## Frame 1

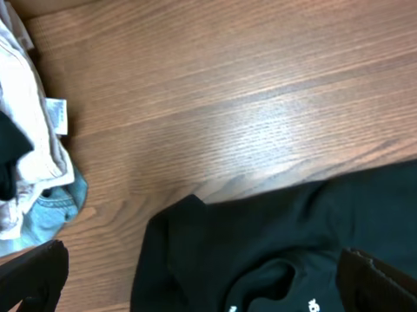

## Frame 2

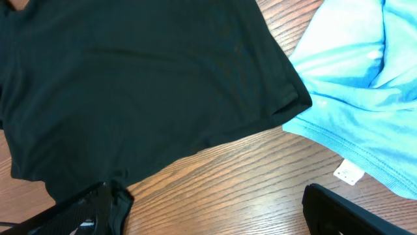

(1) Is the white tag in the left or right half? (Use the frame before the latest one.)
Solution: left
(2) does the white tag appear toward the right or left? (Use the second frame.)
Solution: right
